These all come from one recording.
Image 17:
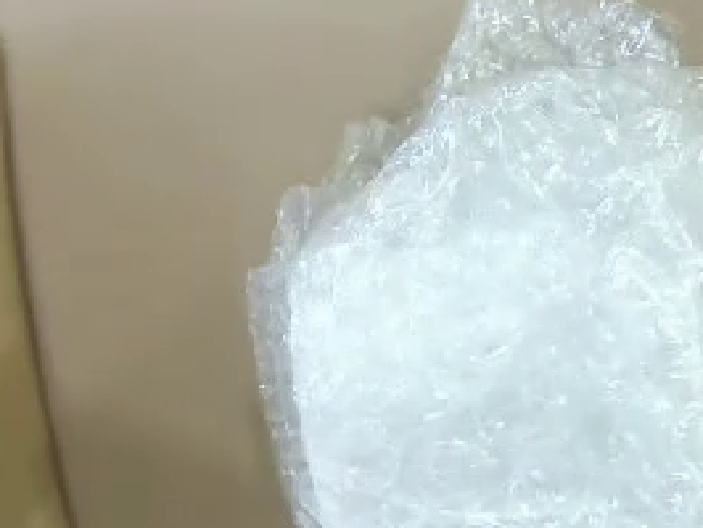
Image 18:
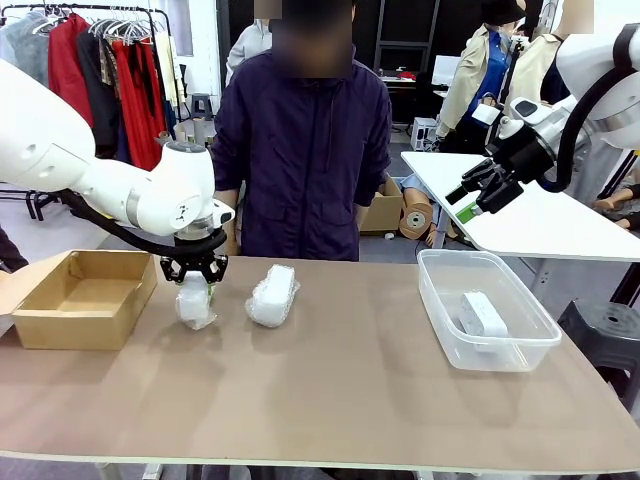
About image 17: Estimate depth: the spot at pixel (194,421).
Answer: 20.8 centimetres
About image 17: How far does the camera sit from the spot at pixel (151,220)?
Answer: 19.9 centimetres
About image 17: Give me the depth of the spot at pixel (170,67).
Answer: 19.0 centimetres
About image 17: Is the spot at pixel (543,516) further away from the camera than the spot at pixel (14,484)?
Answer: nope
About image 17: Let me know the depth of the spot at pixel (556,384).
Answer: 9.6 centimetres
